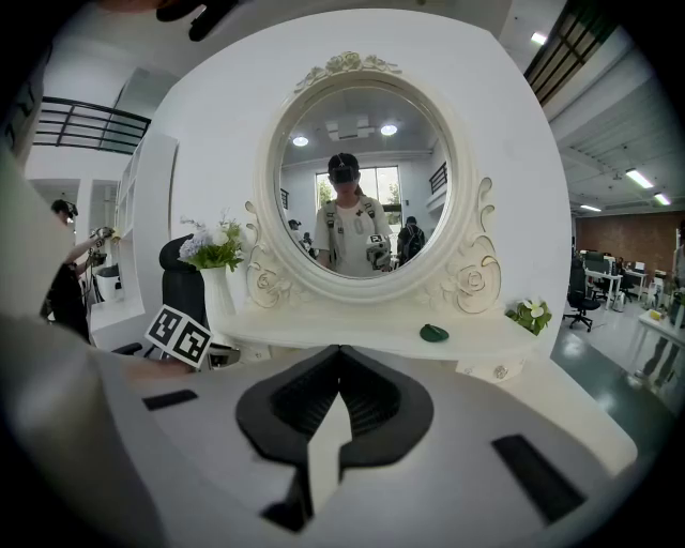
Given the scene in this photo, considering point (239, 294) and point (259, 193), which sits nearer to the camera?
point (259, 193)

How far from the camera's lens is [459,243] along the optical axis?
29.3cm

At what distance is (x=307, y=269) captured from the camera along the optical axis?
1.243 feet

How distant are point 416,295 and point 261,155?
1.764ft

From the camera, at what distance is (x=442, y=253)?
0.302 meters

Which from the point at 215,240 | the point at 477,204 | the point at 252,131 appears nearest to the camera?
the point at 477,204

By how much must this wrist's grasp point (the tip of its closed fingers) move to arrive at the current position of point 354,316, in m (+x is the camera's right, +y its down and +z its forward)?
(0.036, 0.059, 0.268)

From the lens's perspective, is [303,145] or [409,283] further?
[303,145]

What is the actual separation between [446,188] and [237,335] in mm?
580

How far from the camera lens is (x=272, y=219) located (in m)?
0.382

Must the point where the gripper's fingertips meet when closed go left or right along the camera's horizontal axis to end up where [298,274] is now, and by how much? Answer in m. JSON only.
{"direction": "left", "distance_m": 0.100}

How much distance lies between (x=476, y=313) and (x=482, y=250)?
0.462 feet

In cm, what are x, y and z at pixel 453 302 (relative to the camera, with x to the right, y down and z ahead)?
(24.7, 7.4, 31.6)

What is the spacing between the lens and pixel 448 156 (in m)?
0.294

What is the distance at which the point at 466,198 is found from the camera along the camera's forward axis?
27.4 centimetres

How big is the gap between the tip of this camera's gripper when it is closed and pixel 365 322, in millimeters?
270

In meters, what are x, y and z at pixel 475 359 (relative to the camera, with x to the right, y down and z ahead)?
(0.227, 0.153, 0.208)

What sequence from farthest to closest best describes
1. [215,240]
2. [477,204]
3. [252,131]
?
[252,131]
[215,240]
[477,204]

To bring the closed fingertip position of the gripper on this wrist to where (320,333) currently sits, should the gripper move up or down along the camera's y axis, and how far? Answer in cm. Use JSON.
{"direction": "down", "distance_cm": 8.5}

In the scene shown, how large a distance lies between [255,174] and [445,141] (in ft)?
1.640

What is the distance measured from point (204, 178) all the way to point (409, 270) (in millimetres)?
818

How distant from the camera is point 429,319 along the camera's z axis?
0.329 metres

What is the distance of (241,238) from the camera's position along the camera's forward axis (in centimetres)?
40.8

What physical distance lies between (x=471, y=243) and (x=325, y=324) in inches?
14.67

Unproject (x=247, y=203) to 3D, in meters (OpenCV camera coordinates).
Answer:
(-0.262, -0.181, 0.393)

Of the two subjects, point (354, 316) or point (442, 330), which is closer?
point (442, 330)

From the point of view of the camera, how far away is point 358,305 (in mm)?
369
